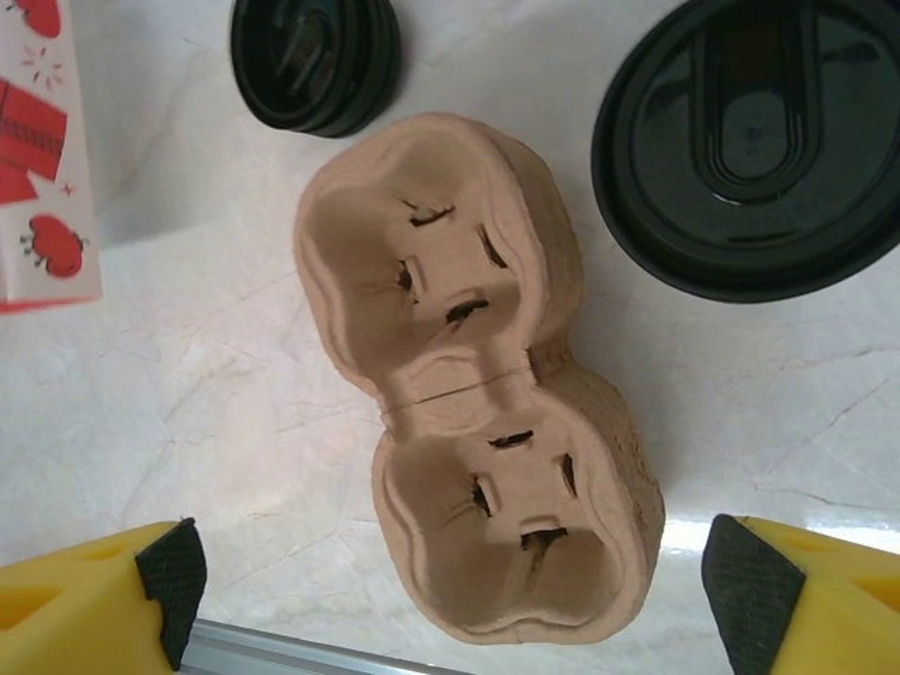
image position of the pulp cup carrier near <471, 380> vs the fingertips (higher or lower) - higher
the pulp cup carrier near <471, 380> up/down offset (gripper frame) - down: 35 millimeters
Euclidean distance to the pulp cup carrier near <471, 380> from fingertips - 120 millimeters
